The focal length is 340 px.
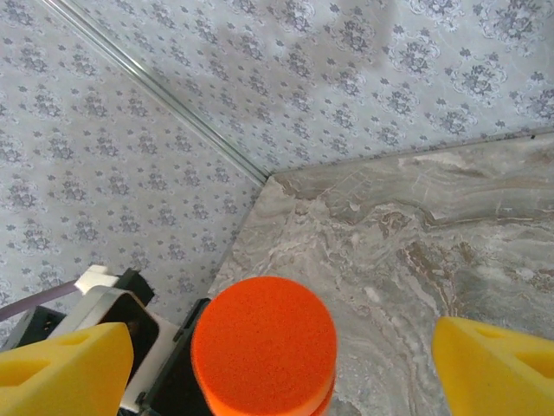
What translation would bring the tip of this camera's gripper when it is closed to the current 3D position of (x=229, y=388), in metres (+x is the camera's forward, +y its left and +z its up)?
(0.009, 0.016, -0.020)

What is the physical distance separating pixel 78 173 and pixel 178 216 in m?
0.234

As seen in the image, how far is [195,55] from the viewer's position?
0.650 metres

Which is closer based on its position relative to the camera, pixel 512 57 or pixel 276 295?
pixel 276 295

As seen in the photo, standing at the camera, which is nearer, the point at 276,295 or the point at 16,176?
the point at 276,295

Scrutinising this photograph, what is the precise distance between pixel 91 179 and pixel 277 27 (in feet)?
1.620

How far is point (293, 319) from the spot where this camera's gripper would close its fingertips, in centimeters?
2.7

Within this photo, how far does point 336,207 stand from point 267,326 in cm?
54.7

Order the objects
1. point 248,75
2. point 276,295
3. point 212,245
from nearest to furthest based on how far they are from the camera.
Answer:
point 276,295 < point 248,75 < point 212,245

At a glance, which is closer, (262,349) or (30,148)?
(262,349)

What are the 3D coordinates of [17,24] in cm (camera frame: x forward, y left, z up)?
(64.1, 49.8, 35.1)

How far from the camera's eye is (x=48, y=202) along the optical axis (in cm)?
66.7

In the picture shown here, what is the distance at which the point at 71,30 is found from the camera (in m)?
0.693

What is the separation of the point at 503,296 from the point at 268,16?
0.479 meters

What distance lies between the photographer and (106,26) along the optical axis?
69.2 cm

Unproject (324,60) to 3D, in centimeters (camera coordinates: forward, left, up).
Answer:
(52.1, -7.1, 22.9)

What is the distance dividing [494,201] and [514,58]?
0.172 m

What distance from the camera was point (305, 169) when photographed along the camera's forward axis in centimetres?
81.1

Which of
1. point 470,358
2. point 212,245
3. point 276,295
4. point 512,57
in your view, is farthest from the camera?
point 212,245

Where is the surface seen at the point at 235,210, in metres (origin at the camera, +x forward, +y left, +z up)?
(0.923, 0.118, -0.005)

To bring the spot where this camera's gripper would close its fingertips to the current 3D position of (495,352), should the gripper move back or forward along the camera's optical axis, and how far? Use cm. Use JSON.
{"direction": "back", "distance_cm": 2.4}

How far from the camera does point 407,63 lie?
18.19 inches

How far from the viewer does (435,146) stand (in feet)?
1.880

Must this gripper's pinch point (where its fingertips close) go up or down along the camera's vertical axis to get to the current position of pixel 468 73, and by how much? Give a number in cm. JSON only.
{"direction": "up", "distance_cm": 21.0}

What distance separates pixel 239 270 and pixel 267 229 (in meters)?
0.113

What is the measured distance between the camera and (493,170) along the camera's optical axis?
18.19 inches

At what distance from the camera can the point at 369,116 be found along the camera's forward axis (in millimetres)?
585
